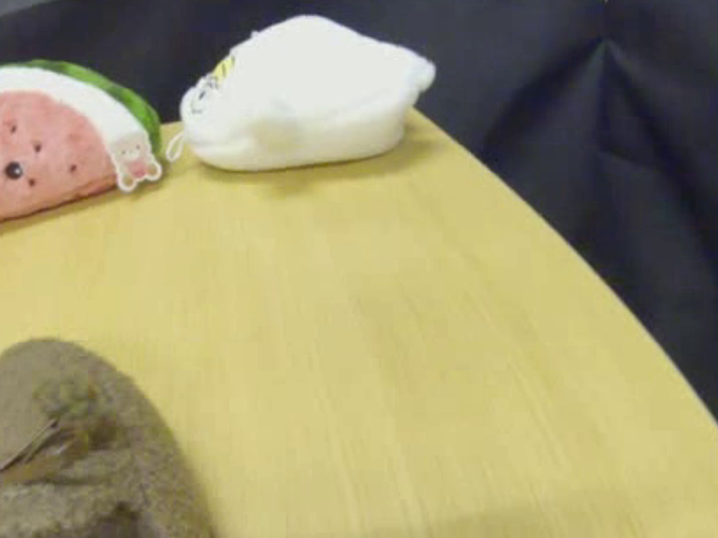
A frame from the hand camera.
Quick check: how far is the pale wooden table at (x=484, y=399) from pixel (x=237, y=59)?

0.339 meters

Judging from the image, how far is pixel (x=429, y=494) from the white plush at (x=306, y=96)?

0.313 meters

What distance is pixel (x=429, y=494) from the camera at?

0.201 meters

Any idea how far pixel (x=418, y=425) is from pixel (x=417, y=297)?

0.095 meters

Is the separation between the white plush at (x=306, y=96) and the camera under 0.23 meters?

no

